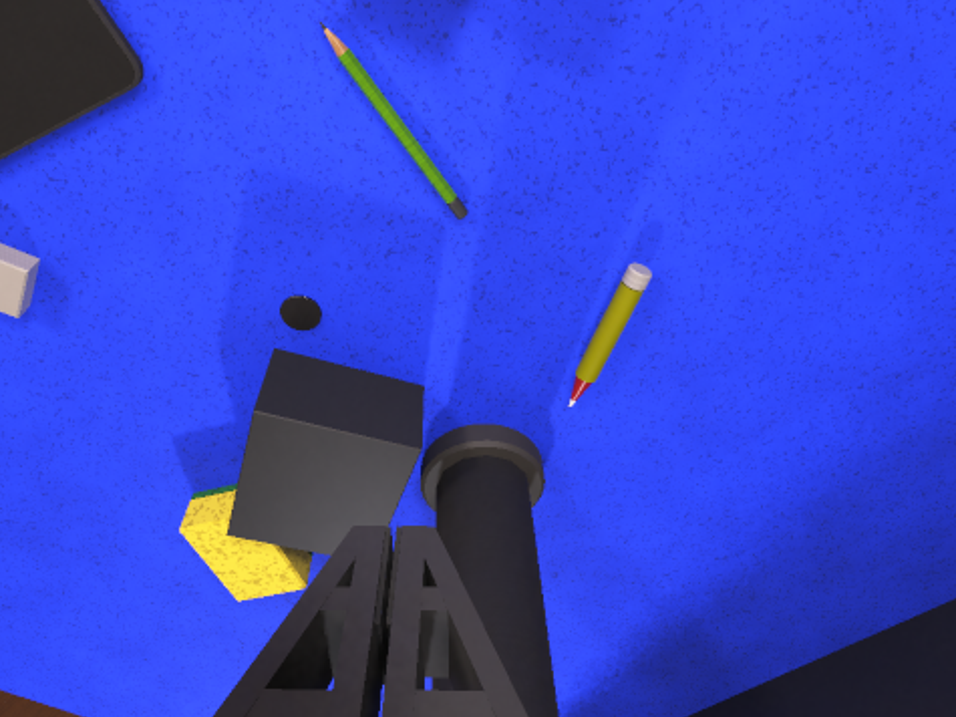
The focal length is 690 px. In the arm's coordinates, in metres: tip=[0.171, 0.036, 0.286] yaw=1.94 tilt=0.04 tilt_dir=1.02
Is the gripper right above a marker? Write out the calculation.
Marker: pixel (610, 327)
Spot straight below the gripper: (429, 55)
Error right in the picture ~ 0.106 m
Error up in the picture ~ -0.152 m
Picture right, in the arm's axes = (cos(yaw), sin(yaw)) = (cos(1.94), sin(1.94)) = (-0.361, 0.933)
Picture up, in the arm's axes = (-sin(yaw), cos(yaw)) = (-0.933, -0.361)
Move = error right * picture right + error up * picture up = 0.106 * (-0.361, 0.933) + (-0.152) * (-0.933, -0.361) = (0.104, 0.154) m
New position = tip + move = (0.171, 0.036) + (0.104, 0.154) = (0.275, 0.190) m
Length of the move = sqrt(0.104**2 + 0.154**2) = 0.186 m
Lined up (within 0.02 m)? 0.186 >= 0.02, so no
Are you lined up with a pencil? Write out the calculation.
Pencil: pixel (395, 123)
Spot straight below the gripper: (429, 55)
Error right in the picture ~ -0.017 m
Error up in the picture ~ -0.031 m
Picture right, in the arm's axes = (cos(yaw), sin(yaw)) = (cos(1.94), sin(1.94)) = (-0.361, 0.933)
Picture up, in the arm's axes = (-sin(yaw), cos(yaw)) = (-0.933, -0.361)
Move = error right * picture right + error up * picture up = -0.017 * (-0.361, 0.933) + (-0.031) * (-0.933, -0.361) = (0.035, -0.005) m
New position = tip + move = (0.171, 0.036) + (0.035, -0.005) = (0.206, 0.031) m
Length of the move = sqrt(0.035**2 + (-0.005)**2) = 0.035 m
Lined up (within 0.02 m)? 0.035 >= 0.02, so no
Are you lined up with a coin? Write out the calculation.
Coin: pixel (300, 313)
Spot straight below the gripper: (429, 55)
Error right in the picture ~ -0.083 m
Error up in the picture ~ -0.147 m
Picture right, in the arm's axes = (cos(yaw), sin(yaw)) = (cos(1.94), sin(1.94)) = (-0.361, 0.933)
Picture up, in the arm's axes = (-sin(yaw), cos(yaw)) = (-0.933, -0.361)
Move = error right * picture right + error up * picture up = -0.083 * (-0.361, 0.933) + (-0.147) * (-0.933, -0.361) = (0.167, -0.024) m
New position = tip + move = (0.171, 0.036) + (0.167, -0.024) = (0.338, 0.012) m
Length of the move = sqrt(0.167**2 + (-0.024)**2) = 0.169 m
Lined up (within 0.02 m)? 0.169 >= 0.02, so no
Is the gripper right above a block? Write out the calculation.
Block: pixel (7, 280)
Spot straight below the gripper: (429, 55)
Error right in the picture ~ -0.240 m
Error up in the picture ~ -0.114 m
Picture right, in the arm's axes = (cos(yaw), sin(yaw)) = (cos(1.94), sin(1.94)) = (-0.361, 0.933)
Picture up, in the arm's axes = (-sin(yaw), cos(yaw)) = (-0.933, -0.361)
Move = error right * picture right + error up * picture up = -0.240 * (-0.361, 0.933) + (-0.114) * (-0.933, -0.361) = (0.193, -0.183) m
New position = tip + move = (0.171, 0.036) + (0.193, -0.183) = (0.364, -0.147) m
Length of the move = sqrt(0.193**2 + (-0.183)**2) = 0.266 m
Lined up (within 0.02 m)? 0.266 >= 0.02, so no
